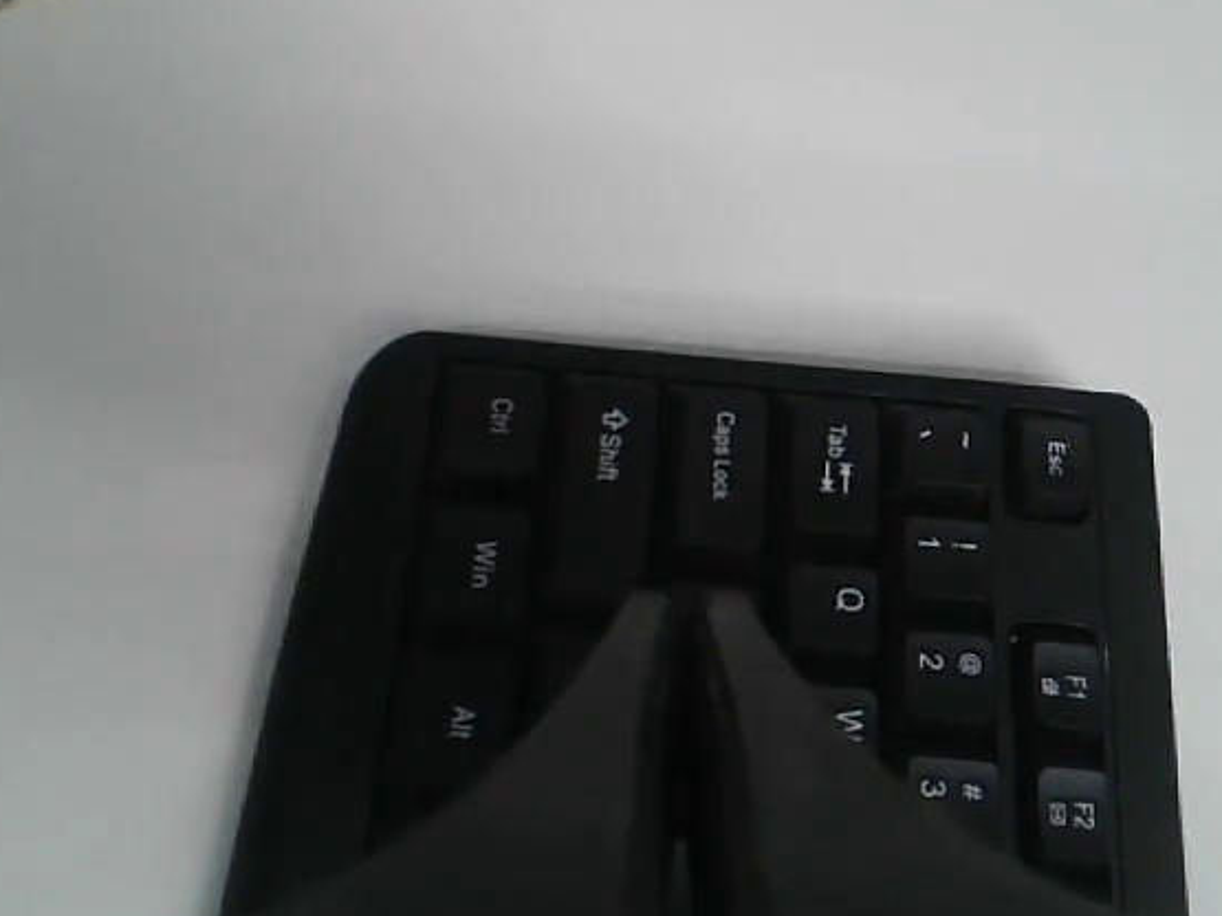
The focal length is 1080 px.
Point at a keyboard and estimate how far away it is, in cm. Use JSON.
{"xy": [943, 542], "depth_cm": 17.9}
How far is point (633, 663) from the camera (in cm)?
9.6
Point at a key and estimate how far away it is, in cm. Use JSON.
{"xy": [606, 483], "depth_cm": 17.7}
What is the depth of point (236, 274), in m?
0.201
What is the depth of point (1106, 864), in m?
0.167
